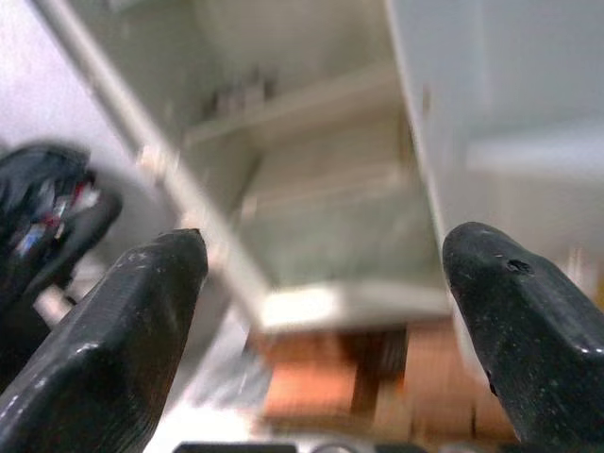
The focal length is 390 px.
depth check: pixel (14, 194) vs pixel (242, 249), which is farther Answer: pixel (14, 194)
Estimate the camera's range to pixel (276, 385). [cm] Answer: 87.9
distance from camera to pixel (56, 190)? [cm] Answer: 103.1
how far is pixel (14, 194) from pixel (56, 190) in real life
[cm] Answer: 9.4
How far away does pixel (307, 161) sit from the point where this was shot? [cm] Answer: 75.7
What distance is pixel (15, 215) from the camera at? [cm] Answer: 93.8
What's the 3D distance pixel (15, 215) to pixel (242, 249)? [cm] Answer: 62.9
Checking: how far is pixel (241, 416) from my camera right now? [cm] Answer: 91.6
